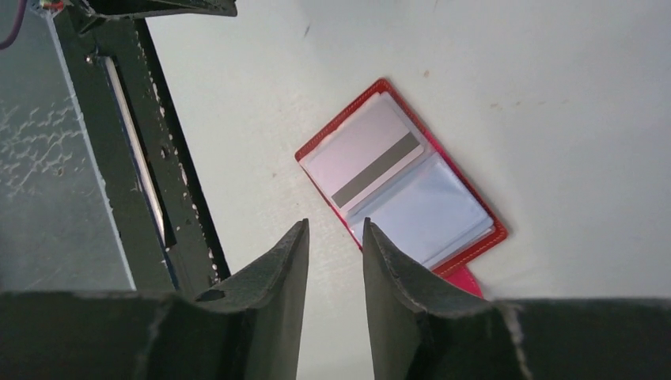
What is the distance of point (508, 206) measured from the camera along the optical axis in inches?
9.99

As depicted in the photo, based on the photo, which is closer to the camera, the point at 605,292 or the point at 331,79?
the point at 605,292

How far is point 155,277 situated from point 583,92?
17.14 inches

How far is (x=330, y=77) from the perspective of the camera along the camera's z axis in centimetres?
29.9

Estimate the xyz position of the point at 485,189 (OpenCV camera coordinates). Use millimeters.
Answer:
(112, 0, 259)

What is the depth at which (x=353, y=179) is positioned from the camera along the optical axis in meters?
0.286

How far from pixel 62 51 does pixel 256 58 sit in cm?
28.3

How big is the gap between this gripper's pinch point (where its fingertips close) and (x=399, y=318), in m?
0.088

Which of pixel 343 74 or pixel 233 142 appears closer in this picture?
pixel 343 74

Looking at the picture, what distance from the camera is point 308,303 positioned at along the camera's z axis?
1.045 feet

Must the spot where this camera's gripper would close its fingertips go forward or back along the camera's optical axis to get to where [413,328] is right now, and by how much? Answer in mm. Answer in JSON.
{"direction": "back", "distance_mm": 98}

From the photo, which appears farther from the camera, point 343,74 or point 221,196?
point 221,196

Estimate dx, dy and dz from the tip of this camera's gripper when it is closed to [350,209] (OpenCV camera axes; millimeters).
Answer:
(12, -1, 139)

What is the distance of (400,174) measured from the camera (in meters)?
0.272

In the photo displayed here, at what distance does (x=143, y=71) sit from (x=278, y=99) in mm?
178

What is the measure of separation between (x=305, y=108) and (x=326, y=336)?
0.209 m

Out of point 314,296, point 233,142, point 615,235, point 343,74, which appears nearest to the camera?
point 615,235

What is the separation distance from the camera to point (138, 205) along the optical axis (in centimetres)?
38.4

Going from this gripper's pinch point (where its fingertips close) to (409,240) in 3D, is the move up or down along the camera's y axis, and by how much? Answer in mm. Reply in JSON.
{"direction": "down", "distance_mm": 23}

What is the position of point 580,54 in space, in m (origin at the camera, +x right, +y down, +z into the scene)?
(0.167, -0.094, 0.233)

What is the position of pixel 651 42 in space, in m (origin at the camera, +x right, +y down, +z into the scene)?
(0.203, -0.096, 0.219)

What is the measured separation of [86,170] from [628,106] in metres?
0.537

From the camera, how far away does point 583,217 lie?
9.33 inches

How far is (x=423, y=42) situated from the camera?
27.0 cm

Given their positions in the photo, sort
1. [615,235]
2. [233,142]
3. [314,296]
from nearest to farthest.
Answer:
[615,235] < [314,296] < [233,142]

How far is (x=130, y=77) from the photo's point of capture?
1.262 ft

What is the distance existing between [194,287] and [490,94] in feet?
1.115
